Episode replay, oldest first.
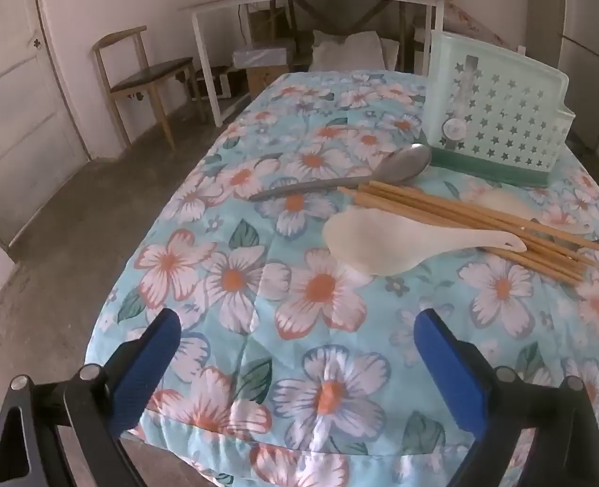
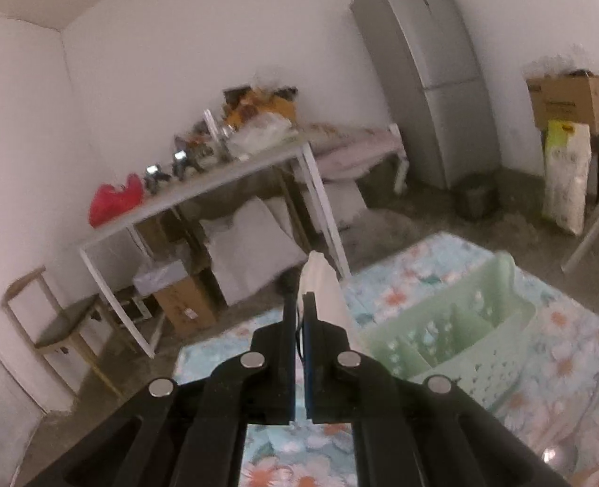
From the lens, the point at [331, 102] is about 2045 mm away.
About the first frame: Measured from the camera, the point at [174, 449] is 137 mm away.
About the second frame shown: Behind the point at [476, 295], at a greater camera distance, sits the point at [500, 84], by 1225 mm.
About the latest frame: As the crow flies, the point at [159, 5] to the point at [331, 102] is 1713 mm.
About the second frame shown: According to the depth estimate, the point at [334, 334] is 95 mm from the camera.
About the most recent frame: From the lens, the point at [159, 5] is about 1561 mm away.
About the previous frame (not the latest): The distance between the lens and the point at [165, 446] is 138 mm.
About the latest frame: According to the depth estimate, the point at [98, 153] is 1953 mm from the camera.
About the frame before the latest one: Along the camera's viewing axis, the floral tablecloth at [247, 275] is 205 mm out.
